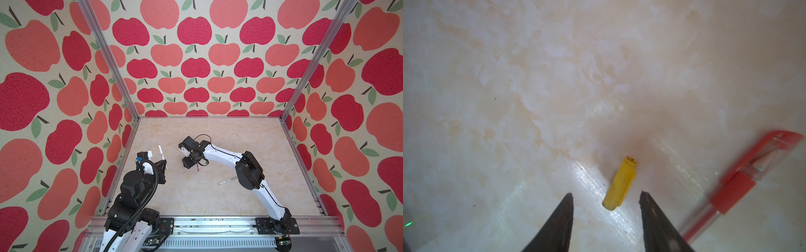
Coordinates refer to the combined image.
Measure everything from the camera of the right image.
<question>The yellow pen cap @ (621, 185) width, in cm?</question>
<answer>1.5cm</answer>
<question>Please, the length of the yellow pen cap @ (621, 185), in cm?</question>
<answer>4.5cm</answer>
